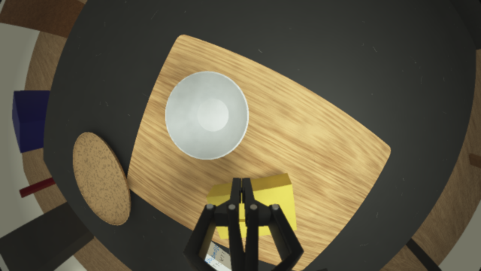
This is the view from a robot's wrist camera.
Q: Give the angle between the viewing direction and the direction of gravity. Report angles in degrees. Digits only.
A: 10
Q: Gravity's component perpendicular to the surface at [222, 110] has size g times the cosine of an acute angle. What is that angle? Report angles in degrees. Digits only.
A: 1
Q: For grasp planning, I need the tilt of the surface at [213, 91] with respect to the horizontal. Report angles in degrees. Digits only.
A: 49
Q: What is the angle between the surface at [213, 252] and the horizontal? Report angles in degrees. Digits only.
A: 89
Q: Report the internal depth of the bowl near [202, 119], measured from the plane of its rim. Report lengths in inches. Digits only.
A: 1.3
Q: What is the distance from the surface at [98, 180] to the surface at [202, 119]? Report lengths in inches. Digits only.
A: 10.4
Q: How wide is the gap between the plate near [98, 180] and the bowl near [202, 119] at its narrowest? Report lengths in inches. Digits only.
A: 5.0
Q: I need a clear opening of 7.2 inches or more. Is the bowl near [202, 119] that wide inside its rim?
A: no
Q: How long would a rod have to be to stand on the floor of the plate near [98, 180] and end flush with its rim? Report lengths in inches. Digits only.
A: 0.6
